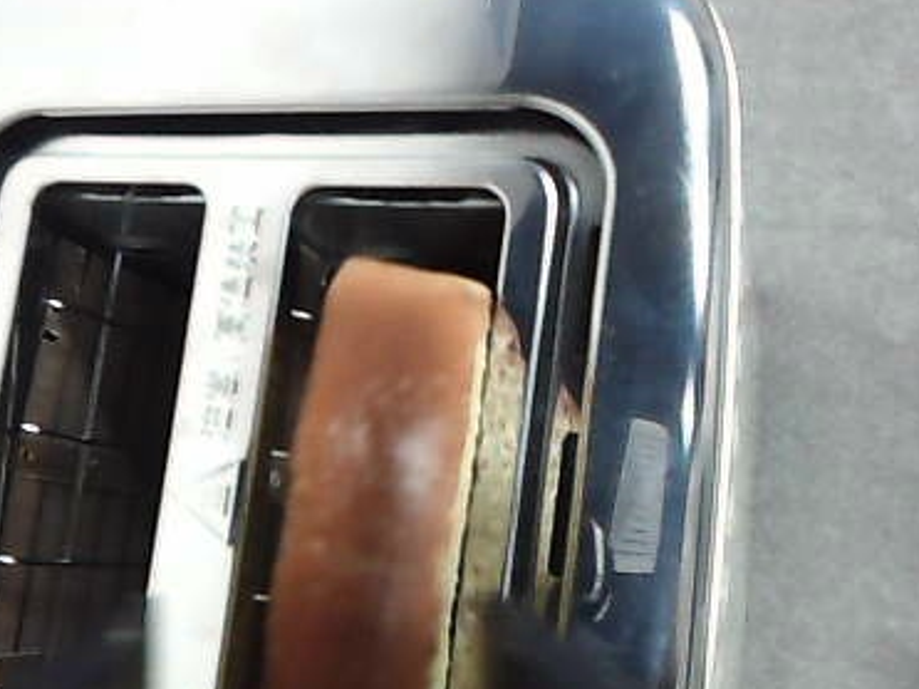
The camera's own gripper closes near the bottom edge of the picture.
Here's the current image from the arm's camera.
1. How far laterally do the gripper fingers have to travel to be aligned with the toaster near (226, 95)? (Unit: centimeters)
Measured sideways from the fingers, the position of the toaster near (226, 95) is 1.7 centimeters left.
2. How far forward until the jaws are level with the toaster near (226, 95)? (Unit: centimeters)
In the pointing direction, the distance still to close between the jaws and the toaster near (226, 95) is 9.7 centimeters.
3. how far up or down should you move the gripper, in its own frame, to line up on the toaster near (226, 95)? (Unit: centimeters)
The up/down move of the end effector in its own frame that lines it up with the toaster near (226, 95) is 5.3 centimeters up.
